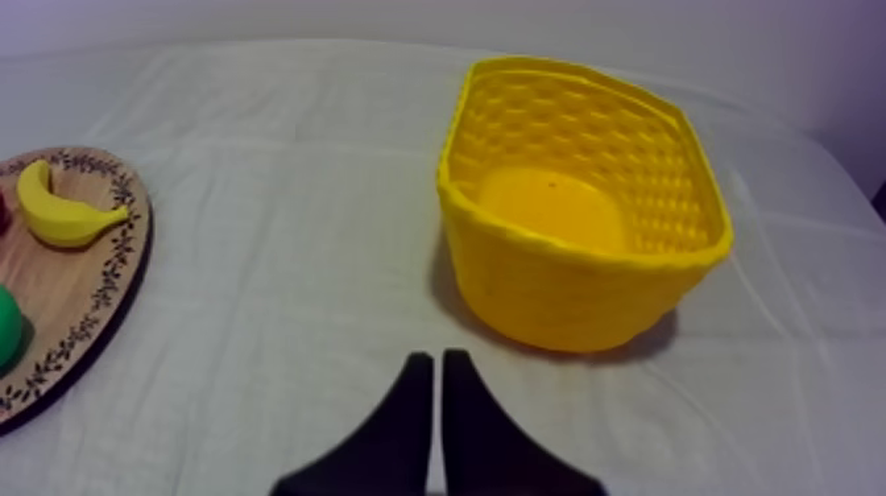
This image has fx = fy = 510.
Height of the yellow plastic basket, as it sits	101 millimetres
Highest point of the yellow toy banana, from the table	30 millimetres
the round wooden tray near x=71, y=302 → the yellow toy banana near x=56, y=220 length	66 millimetres
